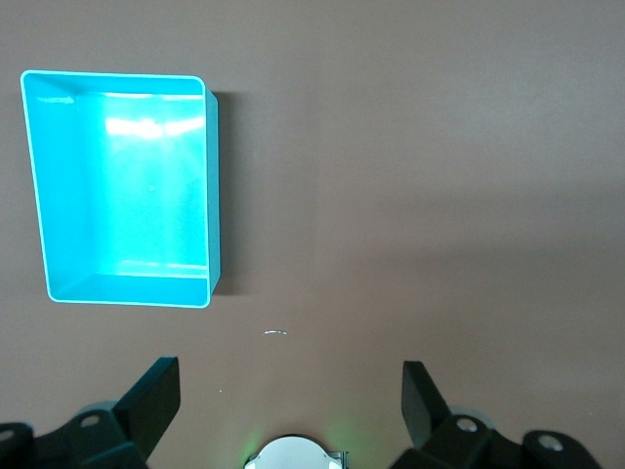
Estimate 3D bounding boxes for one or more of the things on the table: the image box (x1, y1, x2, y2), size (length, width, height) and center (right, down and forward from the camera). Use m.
blue plastic bin: [21, 70, 220, 308], [0.327, 0.247, 0.095], [-0.264, -0.062, 0.575] m

